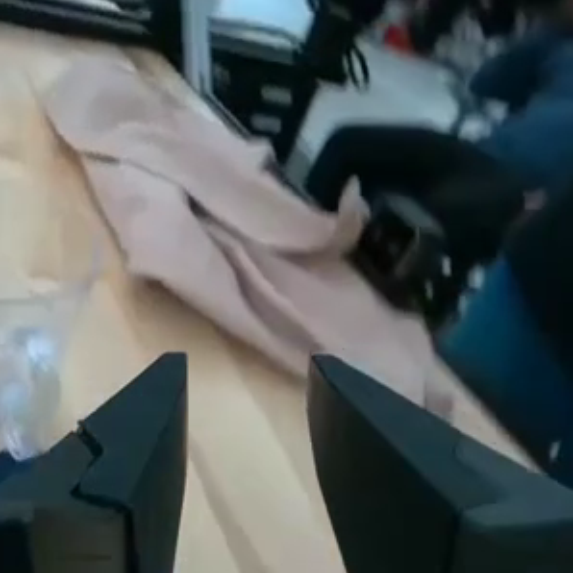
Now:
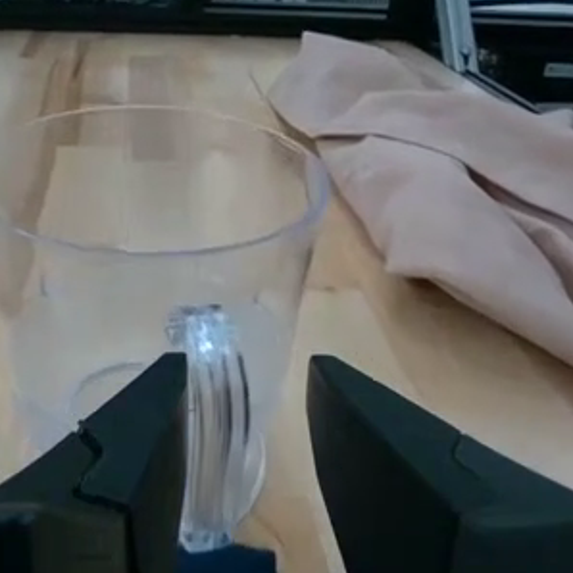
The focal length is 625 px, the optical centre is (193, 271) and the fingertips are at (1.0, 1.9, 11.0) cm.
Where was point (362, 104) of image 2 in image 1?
[118, 132]
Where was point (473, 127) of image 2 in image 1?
[196, 164]
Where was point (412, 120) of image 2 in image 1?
[154, 153]
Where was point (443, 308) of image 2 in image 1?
[165, 296]
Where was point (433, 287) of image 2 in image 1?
[159, 285]
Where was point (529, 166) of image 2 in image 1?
[228, 196]
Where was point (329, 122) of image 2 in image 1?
[92, 141]
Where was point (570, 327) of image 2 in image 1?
[239, 316]
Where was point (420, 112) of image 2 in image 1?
[160, 147]
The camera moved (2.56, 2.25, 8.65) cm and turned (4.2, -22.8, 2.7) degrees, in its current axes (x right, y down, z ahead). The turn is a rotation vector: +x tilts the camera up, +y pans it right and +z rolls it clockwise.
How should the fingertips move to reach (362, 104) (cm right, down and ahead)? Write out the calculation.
Same point in image 1: (118, 132)
Lens distortion: small
Without the rotation = (118, 132) rotated by (-4.2, 22.8, -2.7) degrees = (365, 174)
Parallax in y = 174 - 104 = 70 px
Pixels from centre = 174 - 271 = -97 px
Depth = (focal length * move down - pixels from centre * move ahead) / parallax = (625 * 2.25 - (-97) * 8.65) / 70 = (1406.25 - (-839.05)) / 70 = 2245.3 / 70 = 32.1 cm
Right of the camera = (x - centre x) * depth / focal length = (362 - 193) * 32.1 / 625 = 8.7 cm
Down from the camera = (y - centre y) * depth / focal length = (104 - 271) * 32.1 / 625 = -8.6 cm
Offset = (right, down, depth) - fingertips = (8.7, -8.6, 32.1) - (1.0, 1.9, 11.0) = (7.7, -10.5, 21.1) cm
Between the fingers? no
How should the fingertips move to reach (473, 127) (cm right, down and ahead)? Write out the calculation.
Same point in image 1: (196, 164)
Lens distortion: small
Without the rotation = (196, 164) rotated by (-4.2, 22.8, -2.7) degrees = (453, 198)
Parallax in y = 198 - 127 = 71 px
Pixels from centre = 198 - 271 = -73 px
Depth = (focal length * move down - pixels from centre * move ahead) / parallax = (625 * 2.25 - (-73) * 8.65) / 71 = (1406.25 - (-631.45)) / 71 = 2037.7 / 71 = 28.7 cm
Right of the camera = (x - centre x) * depth / focal length = (473 - 193) * 28.7 / 625 = 12.9 cm
Down from the camera = (y - centre y) * depth / focal length = (127 - 271) * 28.7 / 625 = -6.6 cm
Offset = (right, down, depth) - fingertips = (12.9, -6.6, 28.7) - (1.0, 1.9, 11.0) = (11.9, -8.5, 17.7) cm
Between the fingers? no
